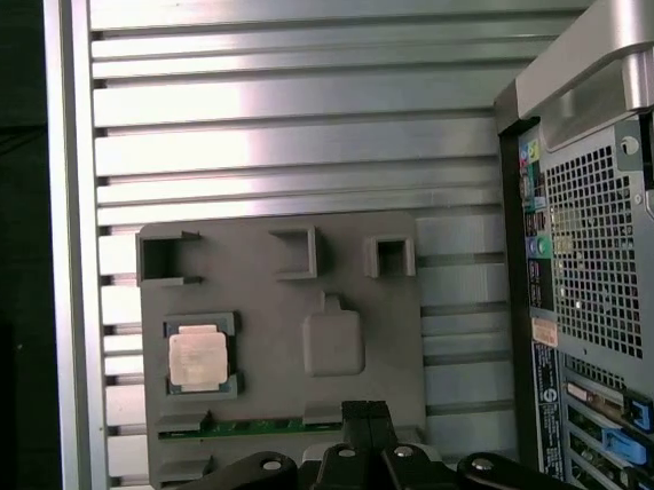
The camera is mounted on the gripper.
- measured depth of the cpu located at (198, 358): 34.2 centimeters.
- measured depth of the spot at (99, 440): 36.3 centimeters.
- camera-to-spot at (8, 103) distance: 123.2 centimeters.
